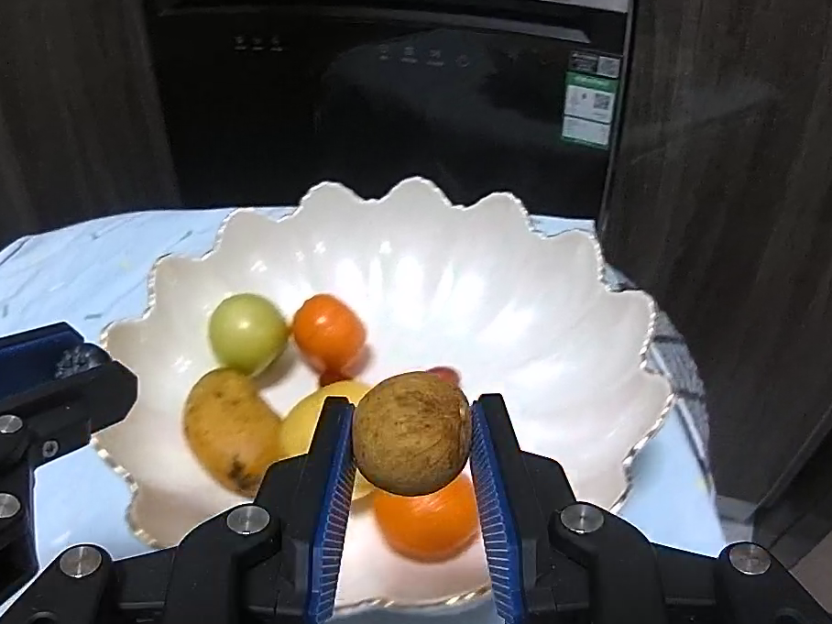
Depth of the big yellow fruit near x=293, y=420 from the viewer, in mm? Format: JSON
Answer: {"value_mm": 238}
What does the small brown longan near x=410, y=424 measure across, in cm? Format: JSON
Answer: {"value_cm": 2.3}
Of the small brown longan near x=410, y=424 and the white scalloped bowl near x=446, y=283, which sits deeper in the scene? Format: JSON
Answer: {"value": "white scalloped bowl"}
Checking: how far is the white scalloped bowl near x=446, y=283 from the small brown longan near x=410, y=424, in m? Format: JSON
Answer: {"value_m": 0.261}
